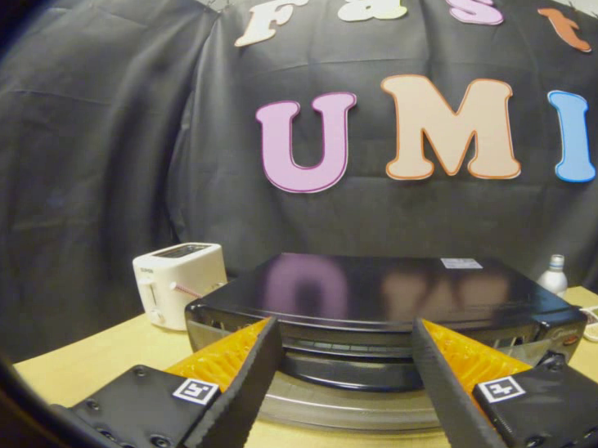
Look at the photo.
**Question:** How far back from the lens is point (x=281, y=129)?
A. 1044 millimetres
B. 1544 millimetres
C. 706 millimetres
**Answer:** C.

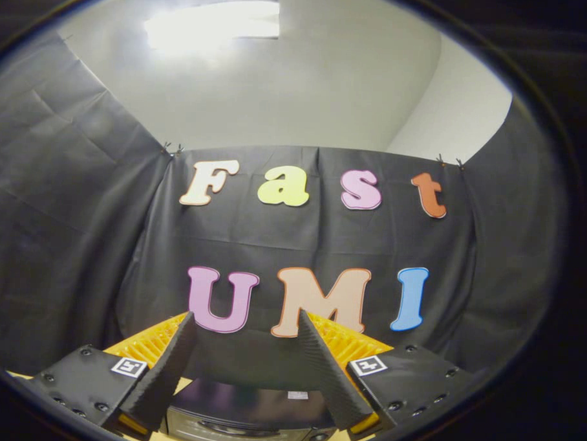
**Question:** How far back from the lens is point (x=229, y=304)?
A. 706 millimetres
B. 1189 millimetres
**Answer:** A.

